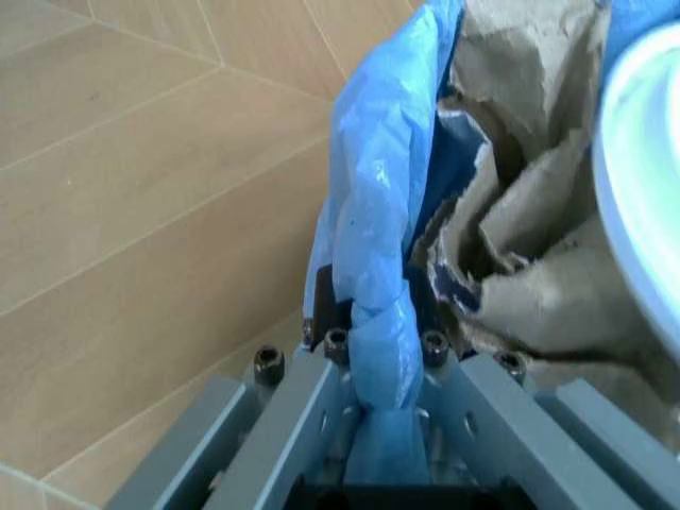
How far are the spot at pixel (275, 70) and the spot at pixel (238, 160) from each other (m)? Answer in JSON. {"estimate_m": 0.121}
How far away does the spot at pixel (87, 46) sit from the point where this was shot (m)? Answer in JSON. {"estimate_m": 0.488}
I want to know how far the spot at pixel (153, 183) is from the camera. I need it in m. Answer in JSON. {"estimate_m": 0.425}
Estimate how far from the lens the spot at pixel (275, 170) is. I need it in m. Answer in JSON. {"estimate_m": 0.434}
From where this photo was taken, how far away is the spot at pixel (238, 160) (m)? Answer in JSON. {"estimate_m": 0.437}
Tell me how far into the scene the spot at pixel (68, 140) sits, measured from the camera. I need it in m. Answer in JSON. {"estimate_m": 0.440}
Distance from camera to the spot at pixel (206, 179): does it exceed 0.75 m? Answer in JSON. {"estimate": false}
